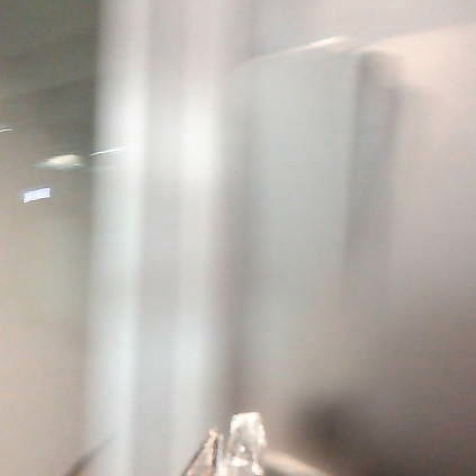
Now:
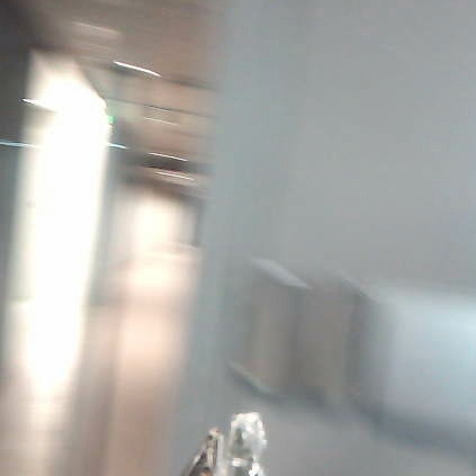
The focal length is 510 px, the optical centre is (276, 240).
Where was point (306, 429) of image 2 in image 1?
out of view
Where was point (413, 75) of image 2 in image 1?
out of view
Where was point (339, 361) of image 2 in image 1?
out of view
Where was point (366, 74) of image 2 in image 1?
out of view
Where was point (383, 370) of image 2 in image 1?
out of view
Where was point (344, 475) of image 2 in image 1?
out of view
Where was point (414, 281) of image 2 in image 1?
out of view
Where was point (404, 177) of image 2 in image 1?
out of view
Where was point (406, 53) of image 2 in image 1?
out of view
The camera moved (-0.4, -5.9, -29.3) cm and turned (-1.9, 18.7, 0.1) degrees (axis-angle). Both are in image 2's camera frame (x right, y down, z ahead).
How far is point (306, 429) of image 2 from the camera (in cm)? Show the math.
Same point in image 1: out of view, so can't triangulate
Depth ≈ 37.8 cm
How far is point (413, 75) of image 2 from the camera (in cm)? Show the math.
Same point in image 1: out of view, so can't triangulate
Depth ≈ 36.5 cm
